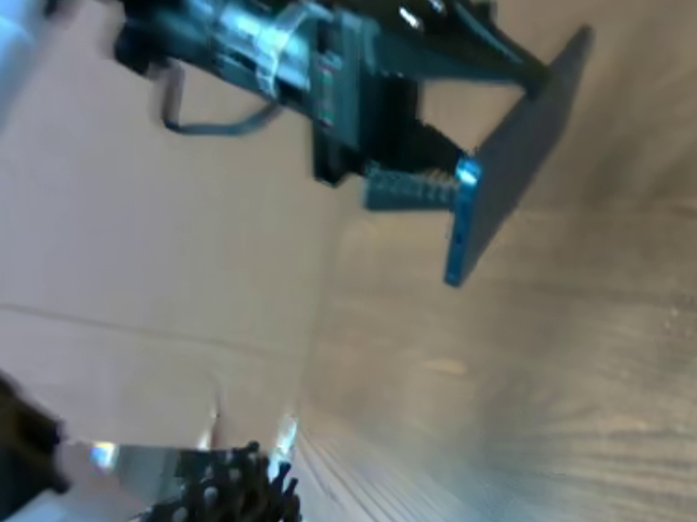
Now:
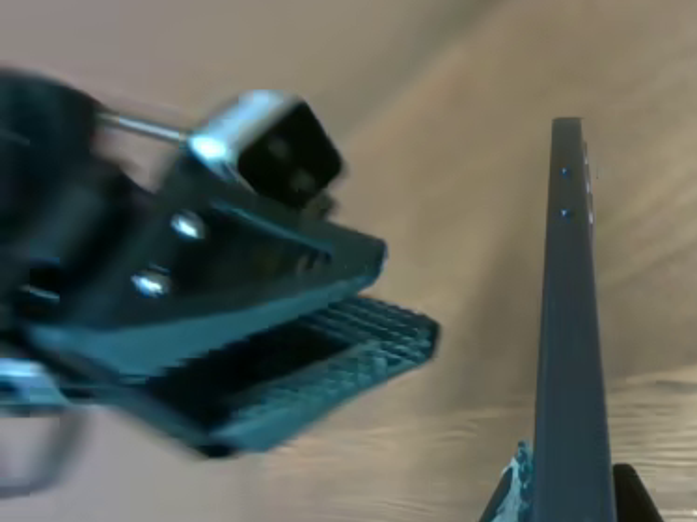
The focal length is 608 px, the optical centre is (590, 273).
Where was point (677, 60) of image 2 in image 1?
out of view
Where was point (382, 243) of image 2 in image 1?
moved
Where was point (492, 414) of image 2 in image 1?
[540, 216]
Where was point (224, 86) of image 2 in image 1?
out of view
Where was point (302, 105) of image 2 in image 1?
moved
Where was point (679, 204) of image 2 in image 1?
out of view
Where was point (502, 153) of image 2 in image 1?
out of view
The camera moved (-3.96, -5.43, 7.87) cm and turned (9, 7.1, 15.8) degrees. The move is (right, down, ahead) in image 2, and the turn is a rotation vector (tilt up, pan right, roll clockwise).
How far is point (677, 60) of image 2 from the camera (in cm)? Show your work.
In image 1: out of view, so can't triangulate
Depth ~ 41.2 cm
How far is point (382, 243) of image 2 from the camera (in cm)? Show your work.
In image 1: it moved, so can't triangulate
Depth ~ 18.1 cm
